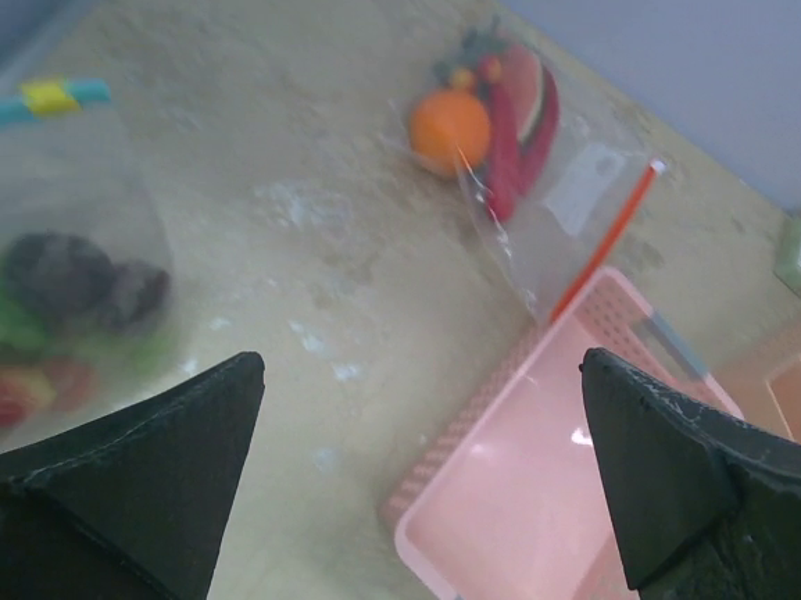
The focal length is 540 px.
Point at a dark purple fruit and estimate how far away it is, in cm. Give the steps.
Position in the image: (57, 274)
Endpoints: (31, 310), (80, 238)
Size in pixels = √((80 − 31)² + (310 − 238)²) = 87 px
Actual size ≈ 4.8 cm
Depth = focal length × actual size ÷ size in pixels = 540 × 4.8 ÷ 87 = 29.8 cm
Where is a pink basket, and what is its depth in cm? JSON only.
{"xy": [497, 517], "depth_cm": 47.0}
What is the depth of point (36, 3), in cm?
43.4
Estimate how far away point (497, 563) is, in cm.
46.0
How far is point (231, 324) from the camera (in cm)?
42.4
